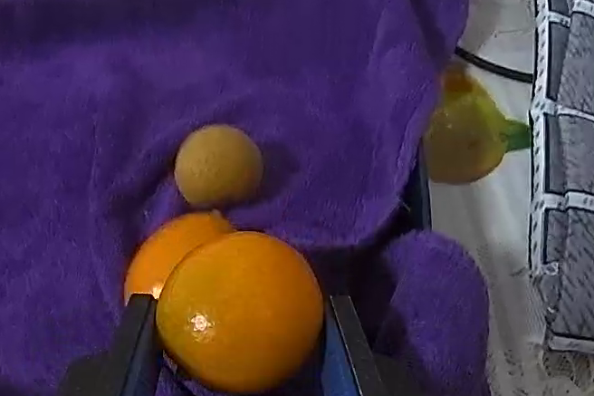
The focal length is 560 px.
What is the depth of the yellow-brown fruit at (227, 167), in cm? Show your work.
Actual size ≈ 2.8 cm
Edge pixels: (174, 167), (263, 167)
Size in the image = 263 − 174 = 89 px
Distance from the camera = focal length × actual size / size in the image = 560 × 2.8 / 89 = 17.6 cm
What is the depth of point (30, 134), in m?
0.229
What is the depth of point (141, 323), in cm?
10.3
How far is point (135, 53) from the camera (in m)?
0.253
